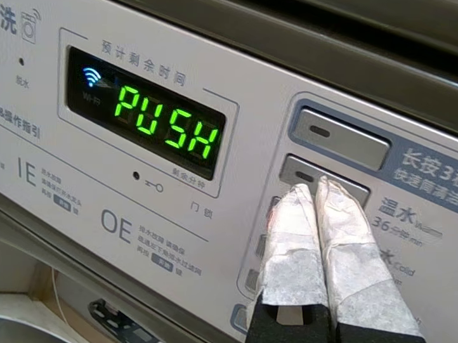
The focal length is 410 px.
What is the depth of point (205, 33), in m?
0.133
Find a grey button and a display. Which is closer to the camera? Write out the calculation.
Grey button: pixel (323, 130), depth ≈ 12.6 cm
Display: pixel (174, 126), depth ≈ 14.9 cm
Comparison: 12.6 < 14.9
Closer: grey button
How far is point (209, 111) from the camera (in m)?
0.140
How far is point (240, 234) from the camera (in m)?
0.153
